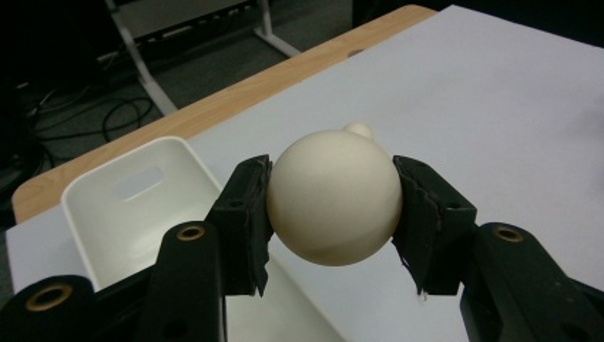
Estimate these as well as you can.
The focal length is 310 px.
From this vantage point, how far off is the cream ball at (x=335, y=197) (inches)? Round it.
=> Looks like 3 inches.
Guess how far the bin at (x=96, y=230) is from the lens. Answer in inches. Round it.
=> Around 10 inches.
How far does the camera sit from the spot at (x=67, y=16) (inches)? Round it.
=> Depth: 49 inches.
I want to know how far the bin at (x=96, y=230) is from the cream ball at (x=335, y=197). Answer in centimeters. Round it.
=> Looks like 25 centimeters.
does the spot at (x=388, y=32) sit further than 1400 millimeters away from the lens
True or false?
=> false
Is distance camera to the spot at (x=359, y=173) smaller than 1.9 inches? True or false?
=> false
